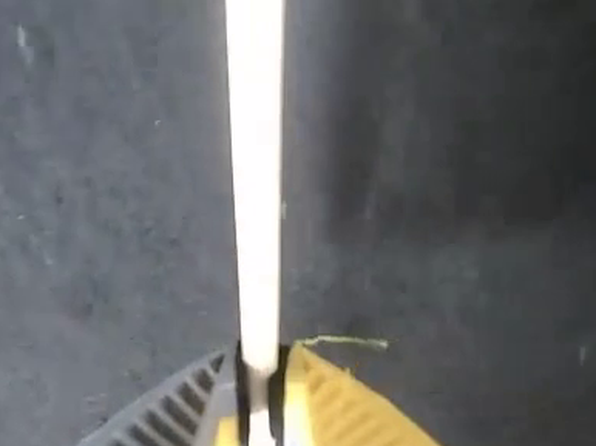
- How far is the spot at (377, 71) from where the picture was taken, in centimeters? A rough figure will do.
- It's 11 cm away.
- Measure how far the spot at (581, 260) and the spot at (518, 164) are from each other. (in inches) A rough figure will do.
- Estimated: 1 in.
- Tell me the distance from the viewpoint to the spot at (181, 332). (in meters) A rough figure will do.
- That's 0.16 m.
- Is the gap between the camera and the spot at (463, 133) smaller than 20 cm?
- Yes
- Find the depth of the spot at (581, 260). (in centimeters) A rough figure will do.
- Estimated at 14 cm.
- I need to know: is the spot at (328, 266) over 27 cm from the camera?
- No
